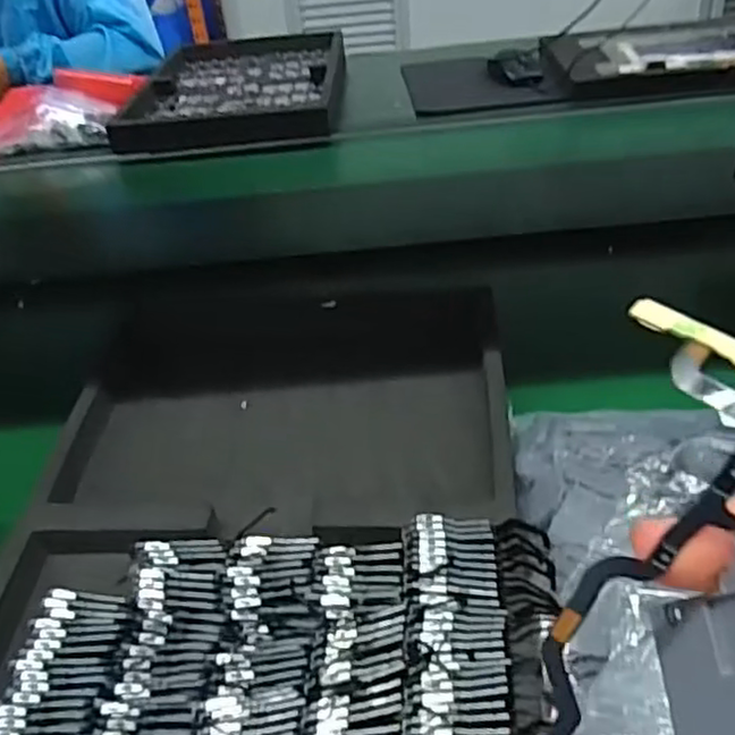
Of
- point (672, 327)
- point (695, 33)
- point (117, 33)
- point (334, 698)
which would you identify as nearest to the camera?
point (672, 327)

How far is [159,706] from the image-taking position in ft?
1.150

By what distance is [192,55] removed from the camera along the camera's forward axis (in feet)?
4.203

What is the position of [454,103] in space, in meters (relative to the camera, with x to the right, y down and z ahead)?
(0.121, -0.367, 1.020)

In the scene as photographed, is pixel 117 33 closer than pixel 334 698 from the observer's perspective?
No

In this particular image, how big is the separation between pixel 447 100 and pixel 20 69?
2.290 feet

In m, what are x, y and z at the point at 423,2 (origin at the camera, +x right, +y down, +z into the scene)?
(0.203, -1.316, 2.649)

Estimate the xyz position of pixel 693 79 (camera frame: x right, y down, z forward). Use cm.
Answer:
(43.0, -38.0, 96.9)

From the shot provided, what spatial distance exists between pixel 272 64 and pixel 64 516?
0.965m

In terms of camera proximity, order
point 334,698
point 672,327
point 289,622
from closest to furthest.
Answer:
point 672,327
point 334,698
point 289,622

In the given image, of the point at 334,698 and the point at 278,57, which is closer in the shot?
the point at 334,698

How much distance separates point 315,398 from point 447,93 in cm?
68.2

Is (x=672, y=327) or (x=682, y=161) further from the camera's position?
(x=682, y=161)

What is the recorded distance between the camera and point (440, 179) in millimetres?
939

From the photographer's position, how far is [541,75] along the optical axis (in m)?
1.026

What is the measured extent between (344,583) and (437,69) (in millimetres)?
957

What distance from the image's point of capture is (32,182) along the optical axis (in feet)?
3.277

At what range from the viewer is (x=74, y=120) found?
101.0 centimetres

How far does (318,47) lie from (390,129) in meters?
0.409

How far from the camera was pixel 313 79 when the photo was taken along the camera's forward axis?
1087 millimetres

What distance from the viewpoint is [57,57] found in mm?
1196

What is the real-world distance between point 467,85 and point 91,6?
672 millimetres

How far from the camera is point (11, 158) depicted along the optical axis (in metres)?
1.019
